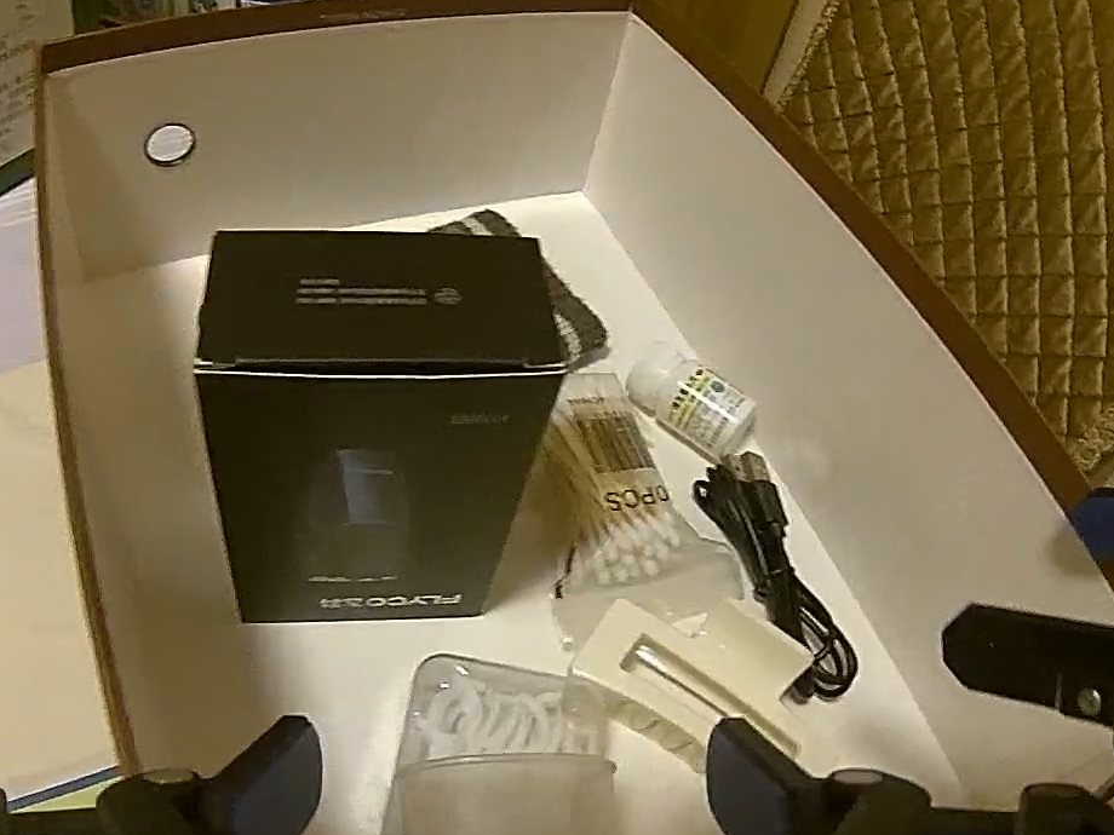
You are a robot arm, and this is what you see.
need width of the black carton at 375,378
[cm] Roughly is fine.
The black carton at 375,378: about 8 cm.

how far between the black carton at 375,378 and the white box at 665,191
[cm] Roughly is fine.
About 23 cm, straight-line.

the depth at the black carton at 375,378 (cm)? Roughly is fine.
Depth: 18 cm.

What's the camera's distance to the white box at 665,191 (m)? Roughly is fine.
The depth is 0.36 m.

